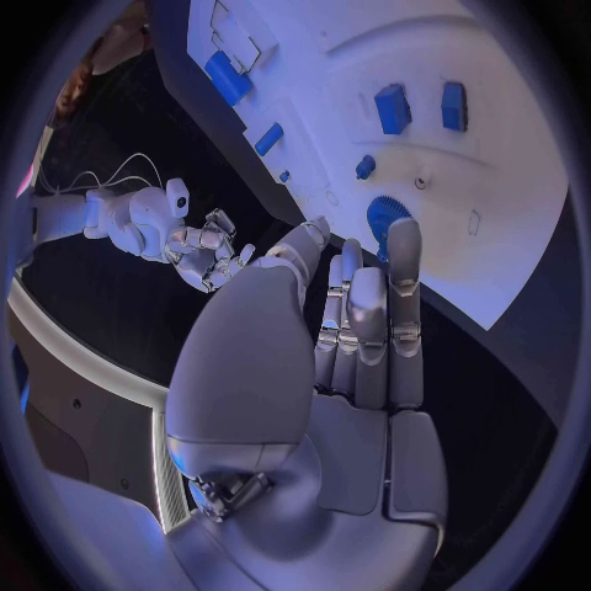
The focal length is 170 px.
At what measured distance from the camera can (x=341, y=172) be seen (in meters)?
0.17

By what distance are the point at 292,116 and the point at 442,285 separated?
234mm

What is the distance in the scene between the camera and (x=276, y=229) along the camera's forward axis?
3.453ft

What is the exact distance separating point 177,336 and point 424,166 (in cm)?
172.5

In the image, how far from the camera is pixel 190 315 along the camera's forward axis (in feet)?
4.09

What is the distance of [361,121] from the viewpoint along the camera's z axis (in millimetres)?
97

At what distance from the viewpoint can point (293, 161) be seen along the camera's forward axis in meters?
0.21

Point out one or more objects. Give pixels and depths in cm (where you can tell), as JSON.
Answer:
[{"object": "board", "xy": [493, 222]}, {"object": "blue gear", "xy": [385, 216], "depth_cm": 14.7}]

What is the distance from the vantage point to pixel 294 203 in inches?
14.57

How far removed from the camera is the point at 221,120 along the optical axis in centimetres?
29.7

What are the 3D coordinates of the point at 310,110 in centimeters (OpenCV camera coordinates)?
(1.3, -14.8, 12.7)

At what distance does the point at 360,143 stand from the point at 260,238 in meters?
1.09

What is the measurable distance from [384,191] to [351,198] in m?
0.06

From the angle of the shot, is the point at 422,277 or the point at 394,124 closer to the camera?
the point at 394,124

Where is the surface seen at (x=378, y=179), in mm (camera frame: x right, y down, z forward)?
(79, -91, 136)

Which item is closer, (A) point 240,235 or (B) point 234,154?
(B) point 234,154

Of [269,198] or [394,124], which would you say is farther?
[269,198]

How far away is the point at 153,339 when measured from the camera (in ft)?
3.90
